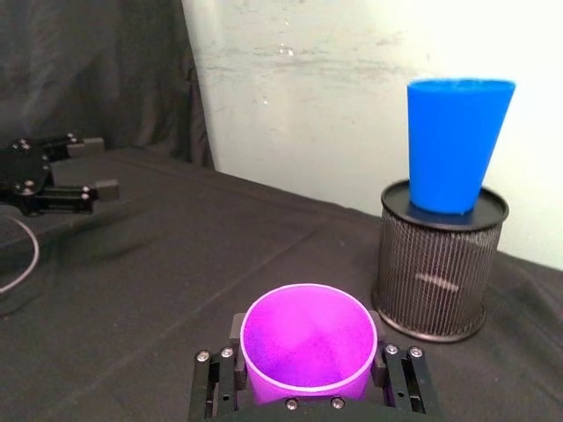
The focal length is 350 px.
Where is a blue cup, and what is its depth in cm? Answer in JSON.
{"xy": [456, 114], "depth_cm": 20.0}
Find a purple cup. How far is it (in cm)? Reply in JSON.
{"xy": [310, 336], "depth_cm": 16.5}
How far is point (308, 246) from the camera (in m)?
0.382
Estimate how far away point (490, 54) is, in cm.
54.0
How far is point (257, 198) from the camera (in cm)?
50.8
